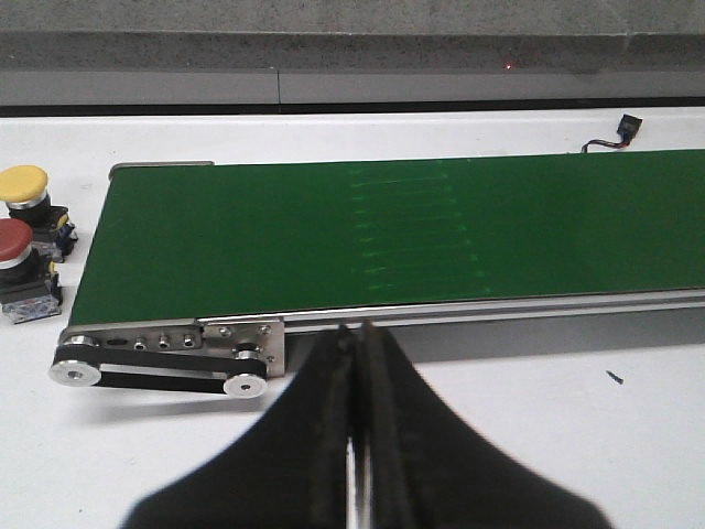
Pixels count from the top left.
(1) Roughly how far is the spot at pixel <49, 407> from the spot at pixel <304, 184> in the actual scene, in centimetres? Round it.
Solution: Approximately 23 centimetres.
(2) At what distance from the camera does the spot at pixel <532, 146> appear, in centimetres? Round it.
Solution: The depth is 59 centimetres.
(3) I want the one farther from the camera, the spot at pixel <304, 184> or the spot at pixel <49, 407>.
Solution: That's the spot at pixel <304, 184>.
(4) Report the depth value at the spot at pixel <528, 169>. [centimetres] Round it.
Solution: Estimated at 45 centimetres.
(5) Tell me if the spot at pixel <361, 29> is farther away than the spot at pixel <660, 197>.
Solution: Yes
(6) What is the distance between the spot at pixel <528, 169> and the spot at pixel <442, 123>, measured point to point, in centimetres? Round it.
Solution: Estimated: 18 centimetres.
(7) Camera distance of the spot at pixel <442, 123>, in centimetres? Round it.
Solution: Approximately 61 centimetres.
